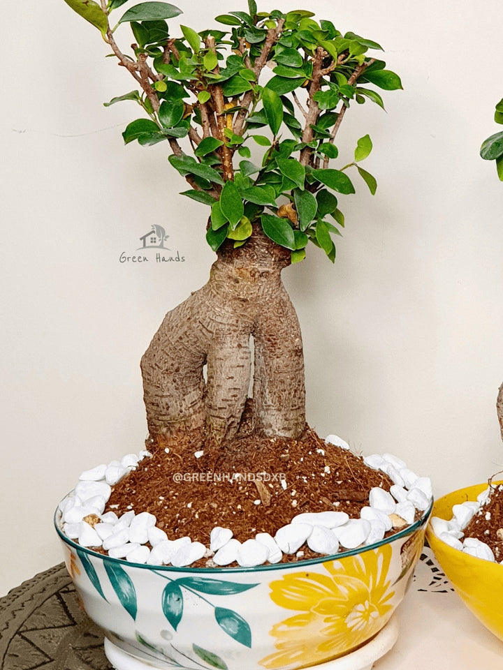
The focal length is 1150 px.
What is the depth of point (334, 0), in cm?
101.1
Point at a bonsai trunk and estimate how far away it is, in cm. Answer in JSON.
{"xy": [229, 352], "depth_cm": 83.3}
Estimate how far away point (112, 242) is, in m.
1.084
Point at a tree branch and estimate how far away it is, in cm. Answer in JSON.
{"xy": [344, 107], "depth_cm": 82.0}
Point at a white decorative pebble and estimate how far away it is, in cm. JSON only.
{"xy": [322, 518], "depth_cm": 75.1}
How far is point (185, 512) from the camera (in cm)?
76.4
